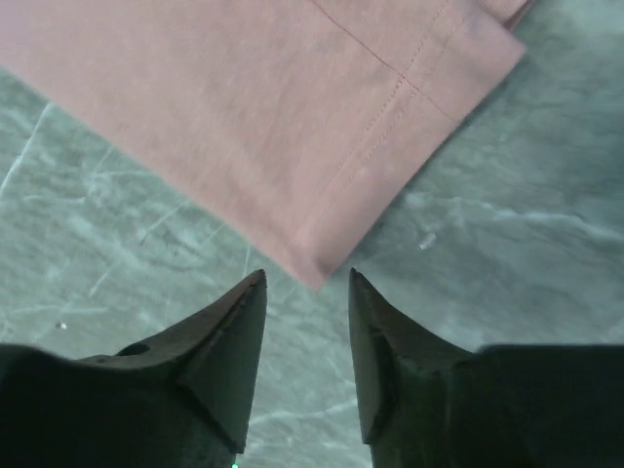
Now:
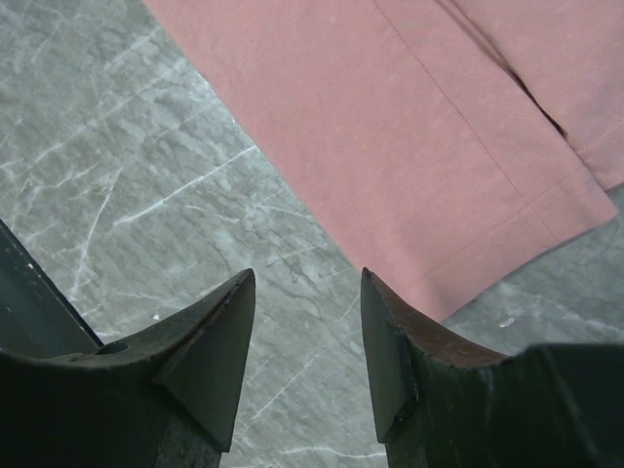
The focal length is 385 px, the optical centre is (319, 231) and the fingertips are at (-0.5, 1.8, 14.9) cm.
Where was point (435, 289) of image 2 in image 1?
[325, 225]
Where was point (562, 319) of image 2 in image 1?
[493, 220]
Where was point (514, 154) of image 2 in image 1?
[359, 5]
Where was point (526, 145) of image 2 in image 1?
out of view
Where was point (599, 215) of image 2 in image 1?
[494, 66]
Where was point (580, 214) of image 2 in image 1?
[471, 70]
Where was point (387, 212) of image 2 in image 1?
[235, 141]
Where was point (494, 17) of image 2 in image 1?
out of view
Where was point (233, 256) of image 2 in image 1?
[100, 242]
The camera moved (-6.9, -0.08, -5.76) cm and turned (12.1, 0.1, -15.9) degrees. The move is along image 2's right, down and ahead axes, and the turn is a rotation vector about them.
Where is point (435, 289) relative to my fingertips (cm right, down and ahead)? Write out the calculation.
Same point in image 1: (325, 225)
Lens distortion: small
Without the rotation = (325, 225) rotated by (-12.1, -0.1, 15.9) degrees = (314, 308)
Shift in x = 314 - 435 = -121 px
Pixels from centre = 314 - 319 = -5 px
Depth = (focal length * move right - pixels from centre * move ahead) / shift = (385 * (-6.9) - (-5) * (-5.76)) / (-121) = (-2656.5 - 28.8) / (-121) = -2685.3 / (-121) = 22.2 cm
Right of the camera = (x - centre x) * depth / focal length = (435 - 319) * 22.2 / 385 = 6.7 cm
Down from the camera = (y - centre y) * depth / focal length = (289 - 231) * 22.2 / 385 = 3.3 cm
From the fingertips = (right, down, depth) - fingertips = (6.7, 3.3, 22.2) - (-0.5, 1.8, 14.9) = (7.2, 1.5, 7.3) cm
Would the fingertips close on that exact spot? no
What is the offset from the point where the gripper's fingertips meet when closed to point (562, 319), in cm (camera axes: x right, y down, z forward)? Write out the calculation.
Same point in image 1: (493, 220)
Lens distortion: small
Without the rotation = (493, 220) rotated by (-12.1, -0.1, 15.9) degrees = (482, 351)
Shift in x = 482 - 562 = -80 px
Pixels from centre = 482 - 319 = 163 px
Depth = (focal length * move right - pixels from centre * move ahead) / shift = (385 * (-6.9) - 163 * (-5.76)) / (-80) = (-2656.5 - (-938.88)) / (-80) = -1717.62 / (-80) = 21.5 cm
Right of the camera = (x - centre x) * depth / focal length = (562 - 319) * 21.5 / 385 = 13.6 cm
Down from the camera = (y - centre y) * depth / focal length = (319 - 231) * 21.5 / 385 = 4.9 cm
From the fingertips = (right, down, depth) - fingertips = (13.6, 4.9, 21.5) - (-0.5, 1.8, 14.9) = (14.1, 3.1, 6.6) cm
Would the fingertips close on that exact spot? no
